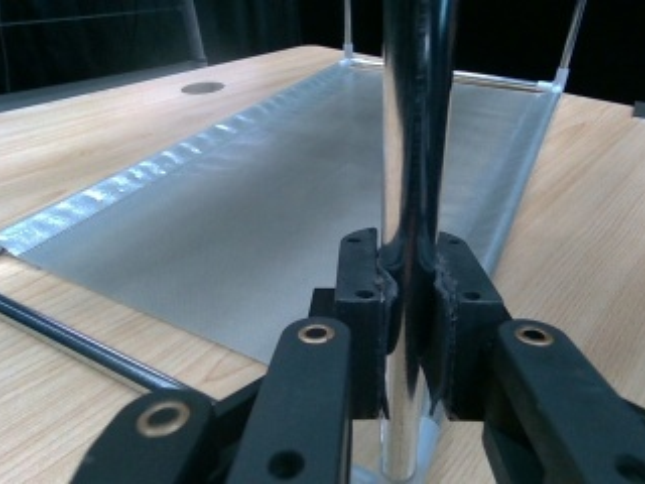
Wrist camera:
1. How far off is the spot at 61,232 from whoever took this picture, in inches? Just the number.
11.3
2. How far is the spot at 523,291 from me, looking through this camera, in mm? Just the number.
215
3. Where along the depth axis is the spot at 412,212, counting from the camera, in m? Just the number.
0.078
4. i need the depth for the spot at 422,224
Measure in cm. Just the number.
7.9
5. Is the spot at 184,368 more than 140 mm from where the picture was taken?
yep
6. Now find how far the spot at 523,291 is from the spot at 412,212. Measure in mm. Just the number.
164
